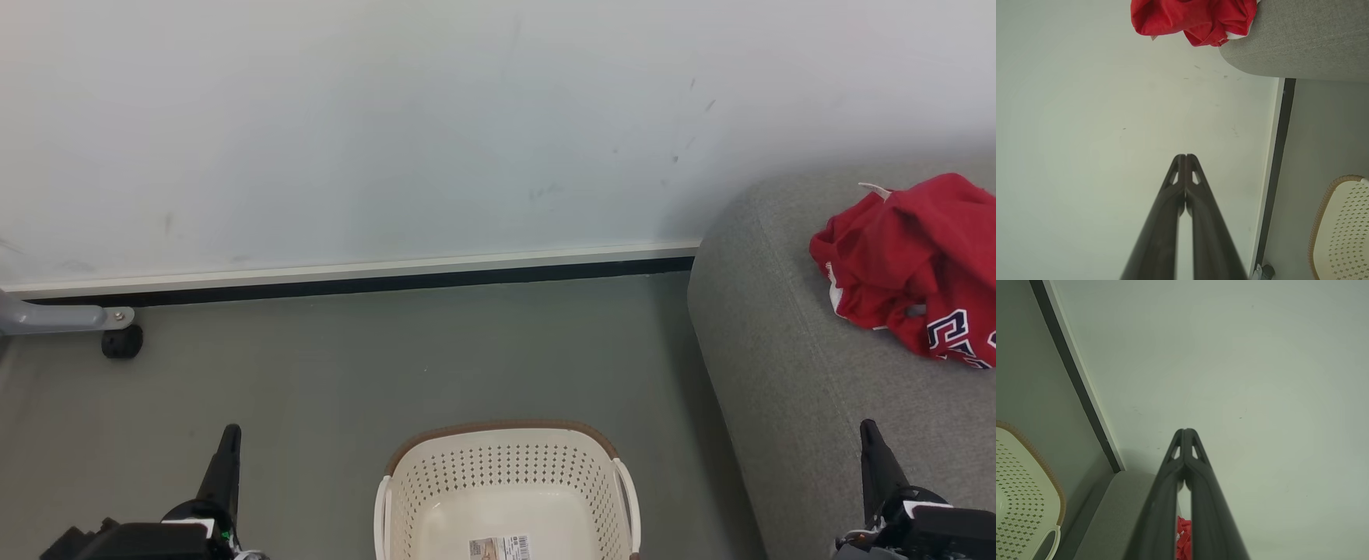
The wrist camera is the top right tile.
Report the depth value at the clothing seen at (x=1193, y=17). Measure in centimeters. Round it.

about 23 centimeters

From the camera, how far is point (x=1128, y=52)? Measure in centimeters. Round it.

about 56 centimeters

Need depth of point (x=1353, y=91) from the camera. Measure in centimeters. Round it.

about 43 centimeters

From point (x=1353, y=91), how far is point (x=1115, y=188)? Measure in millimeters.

about 794 millimeters

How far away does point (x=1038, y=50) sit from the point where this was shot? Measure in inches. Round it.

about 21 inches

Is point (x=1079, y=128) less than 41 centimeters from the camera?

nope

